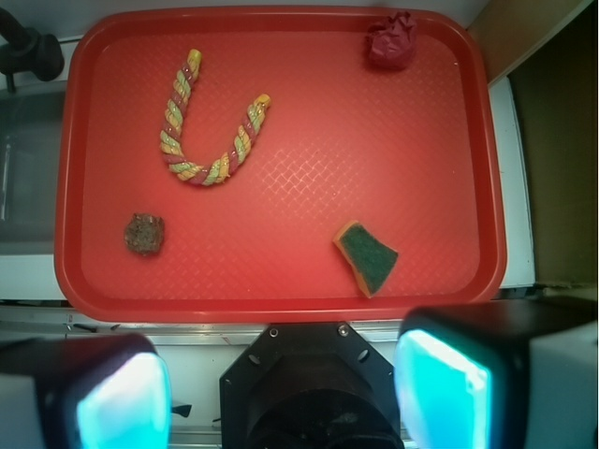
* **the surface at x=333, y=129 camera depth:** 29 cm
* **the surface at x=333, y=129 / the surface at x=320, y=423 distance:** 24 cm
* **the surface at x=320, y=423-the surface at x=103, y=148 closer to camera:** the surface at x=320, y=423
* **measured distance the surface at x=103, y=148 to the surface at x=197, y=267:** 14 cm
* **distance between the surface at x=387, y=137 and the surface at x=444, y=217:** 9 cm
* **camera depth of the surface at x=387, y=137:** 29 cm
